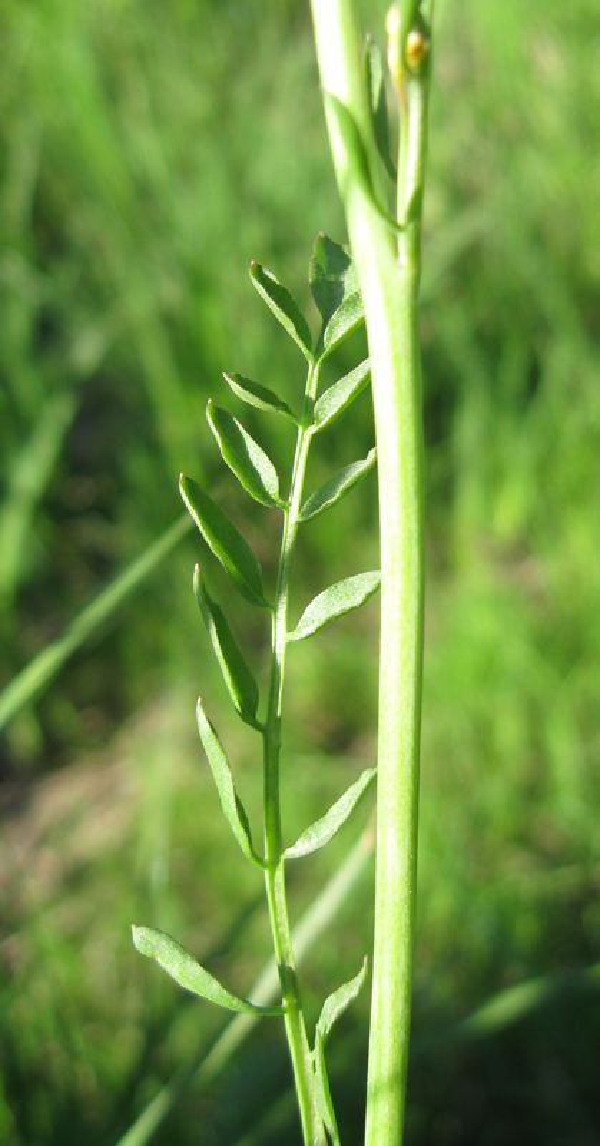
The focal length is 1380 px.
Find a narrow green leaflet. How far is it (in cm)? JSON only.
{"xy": [225, 785], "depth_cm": 10.8}
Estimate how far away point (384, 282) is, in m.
0.09
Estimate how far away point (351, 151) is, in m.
0.09
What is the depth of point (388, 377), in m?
0.09
